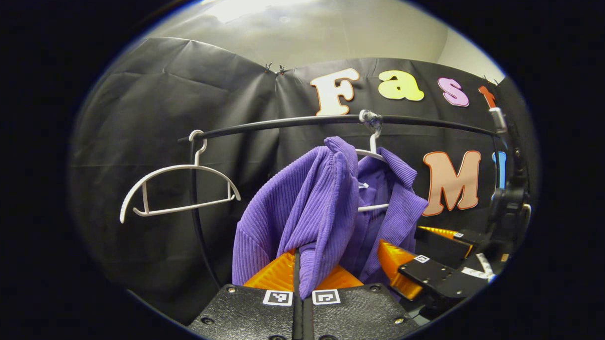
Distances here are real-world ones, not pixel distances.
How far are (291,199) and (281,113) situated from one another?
85.5 centimetres

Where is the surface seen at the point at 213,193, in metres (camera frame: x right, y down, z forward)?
(-0.312, 0.091, 0.488)

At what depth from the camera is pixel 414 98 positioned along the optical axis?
529 mm

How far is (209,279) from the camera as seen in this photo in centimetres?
37.8

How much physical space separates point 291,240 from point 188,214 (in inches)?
18.10

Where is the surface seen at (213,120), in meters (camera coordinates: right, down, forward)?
(-0.356, -0.232, 0.541)

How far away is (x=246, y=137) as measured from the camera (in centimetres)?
66.8

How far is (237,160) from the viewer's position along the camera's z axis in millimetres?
607

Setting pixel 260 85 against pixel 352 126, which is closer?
pixel 352 126

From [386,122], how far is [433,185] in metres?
0.408

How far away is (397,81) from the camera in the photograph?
572 mm

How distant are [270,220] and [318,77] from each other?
3.213 ft

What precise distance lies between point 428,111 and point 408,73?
0.947 ft

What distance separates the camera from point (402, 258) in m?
0.084

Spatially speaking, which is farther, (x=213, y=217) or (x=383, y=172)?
(x=213, y=217)

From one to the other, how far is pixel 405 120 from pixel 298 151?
22.77 inches

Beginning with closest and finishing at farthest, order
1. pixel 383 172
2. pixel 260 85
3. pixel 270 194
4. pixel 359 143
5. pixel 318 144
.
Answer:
pixel 270 194
pixel 383 172
pixel 359 143
pixel 318 144
pixel 260 85

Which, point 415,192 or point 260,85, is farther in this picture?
point 260,85

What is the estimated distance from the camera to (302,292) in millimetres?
63

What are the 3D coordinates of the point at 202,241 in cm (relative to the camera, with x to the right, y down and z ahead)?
(-22.1, 17.7, 26.5)

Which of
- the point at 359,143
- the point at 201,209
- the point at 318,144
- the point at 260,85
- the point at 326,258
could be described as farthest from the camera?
the point at 260,85

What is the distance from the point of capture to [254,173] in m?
0.677

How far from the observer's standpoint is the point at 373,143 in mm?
240
